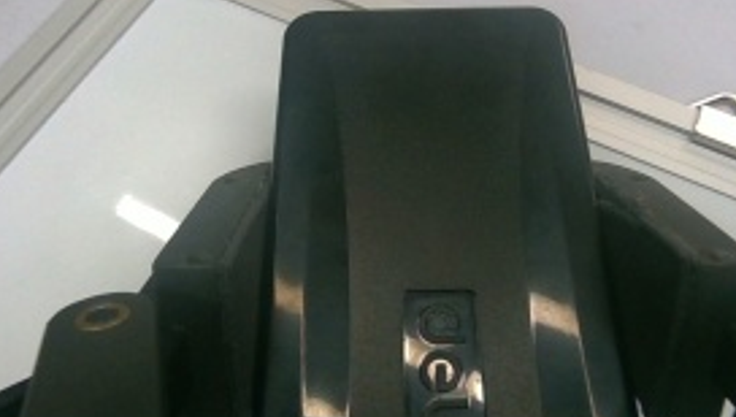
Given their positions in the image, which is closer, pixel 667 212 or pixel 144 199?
pixel 667 212

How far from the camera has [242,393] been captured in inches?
2.87

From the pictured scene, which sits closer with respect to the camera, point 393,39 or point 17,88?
point 393,39

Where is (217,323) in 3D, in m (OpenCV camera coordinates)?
(-0.017, 0.013, 0.067)

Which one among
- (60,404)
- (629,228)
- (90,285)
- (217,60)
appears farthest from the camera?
(217,60)

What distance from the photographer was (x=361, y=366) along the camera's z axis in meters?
0.070

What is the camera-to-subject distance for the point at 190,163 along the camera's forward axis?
0.127 meters

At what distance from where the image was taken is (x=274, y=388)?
72mm

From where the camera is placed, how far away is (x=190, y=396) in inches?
2.80

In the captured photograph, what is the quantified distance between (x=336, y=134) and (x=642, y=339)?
4.9cm

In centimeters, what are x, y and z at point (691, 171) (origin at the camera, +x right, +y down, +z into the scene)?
(6.9, -0.8, 12.3)

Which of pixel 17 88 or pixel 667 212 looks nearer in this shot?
pixel 667 212

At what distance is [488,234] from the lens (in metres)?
0.076

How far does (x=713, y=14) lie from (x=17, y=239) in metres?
0.176

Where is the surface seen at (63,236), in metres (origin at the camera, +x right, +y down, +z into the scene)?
(-0.062, 0.006, 0.121)

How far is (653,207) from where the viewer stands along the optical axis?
3.08 inches

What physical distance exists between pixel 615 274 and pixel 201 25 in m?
0.110

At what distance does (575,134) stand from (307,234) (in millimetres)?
40

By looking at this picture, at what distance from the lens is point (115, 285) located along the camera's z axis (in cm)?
11.6

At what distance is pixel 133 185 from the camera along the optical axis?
0.411ft

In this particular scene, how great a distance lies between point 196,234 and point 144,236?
5.2 centimetres

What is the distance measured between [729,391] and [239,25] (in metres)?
0.123

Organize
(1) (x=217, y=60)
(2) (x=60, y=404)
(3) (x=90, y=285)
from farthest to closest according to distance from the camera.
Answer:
(1) (x=217, y=60) → (3) (x=90, y=285) → (2) (x=60, y=404)
